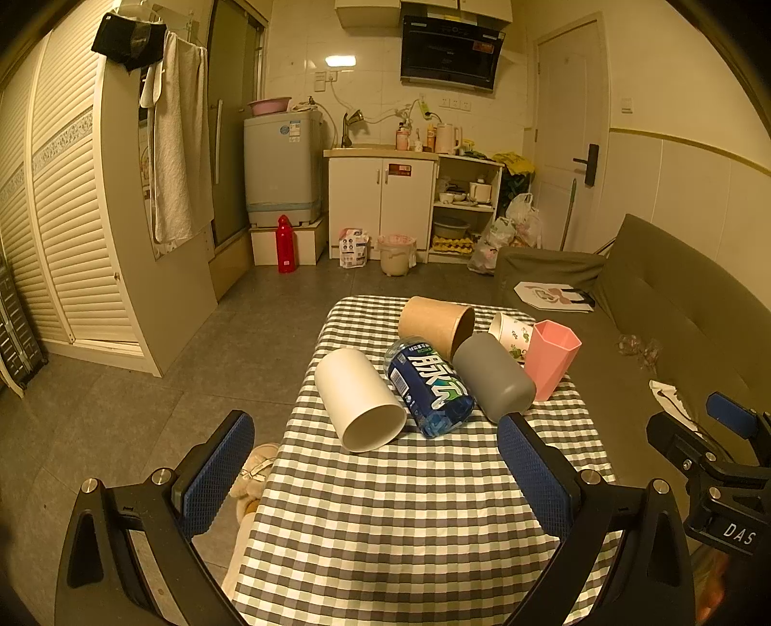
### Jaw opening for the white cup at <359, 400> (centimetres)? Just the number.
6.6

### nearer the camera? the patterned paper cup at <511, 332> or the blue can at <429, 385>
blue can

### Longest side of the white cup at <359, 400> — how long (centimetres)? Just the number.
11.5

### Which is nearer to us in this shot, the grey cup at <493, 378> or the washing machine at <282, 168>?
grey cup

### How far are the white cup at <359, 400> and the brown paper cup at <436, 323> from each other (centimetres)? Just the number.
16.7

